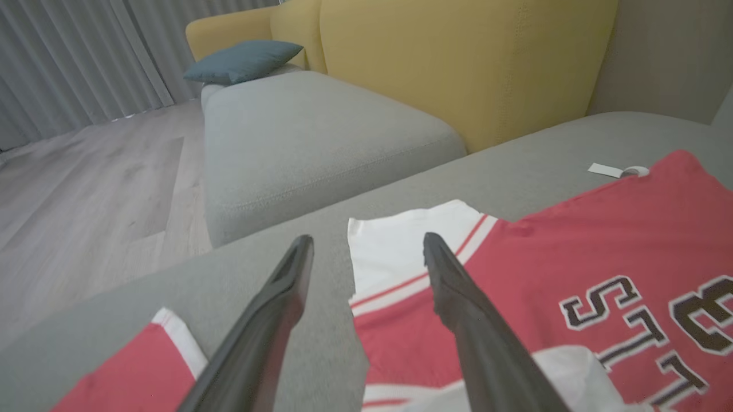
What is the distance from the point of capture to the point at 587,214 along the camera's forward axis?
0.888 ft

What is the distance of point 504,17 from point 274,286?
622mm

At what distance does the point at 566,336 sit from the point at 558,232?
0.110 meters

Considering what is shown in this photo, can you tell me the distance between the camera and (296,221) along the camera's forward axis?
1.198ft

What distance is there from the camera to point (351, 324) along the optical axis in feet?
0.714

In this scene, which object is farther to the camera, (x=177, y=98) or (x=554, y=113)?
(x=177, y=98)

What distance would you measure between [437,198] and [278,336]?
0.296 meters

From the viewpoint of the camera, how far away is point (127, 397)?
0.591ft

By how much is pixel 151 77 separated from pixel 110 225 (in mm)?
2435

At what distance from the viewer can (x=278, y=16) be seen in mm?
1881

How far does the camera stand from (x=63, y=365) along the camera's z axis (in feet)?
0.758

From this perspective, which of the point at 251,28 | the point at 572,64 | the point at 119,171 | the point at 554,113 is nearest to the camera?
the point at 572,64

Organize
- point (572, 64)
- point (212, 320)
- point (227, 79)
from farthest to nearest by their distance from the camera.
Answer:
point (227, 79), point (572, 64), point (212, 320)

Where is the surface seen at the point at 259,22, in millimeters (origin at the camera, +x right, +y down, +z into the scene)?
(-865, -1582, 2206)

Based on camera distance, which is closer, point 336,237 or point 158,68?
point 336,237

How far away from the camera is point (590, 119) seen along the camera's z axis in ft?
1.734

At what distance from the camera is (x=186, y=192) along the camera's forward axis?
1.255 metres

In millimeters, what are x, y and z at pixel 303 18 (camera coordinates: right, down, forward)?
(-327, -1038, 1424)

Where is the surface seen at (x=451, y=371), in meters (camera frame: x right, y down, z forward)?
(0.054, 0.098, 0.177)

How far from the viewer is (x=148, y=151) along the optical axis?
5.865 ft

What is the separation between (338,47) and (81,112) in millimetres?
3068

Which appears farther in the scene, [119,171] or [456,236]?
[119,171]

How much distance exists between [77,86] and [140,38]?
747mm
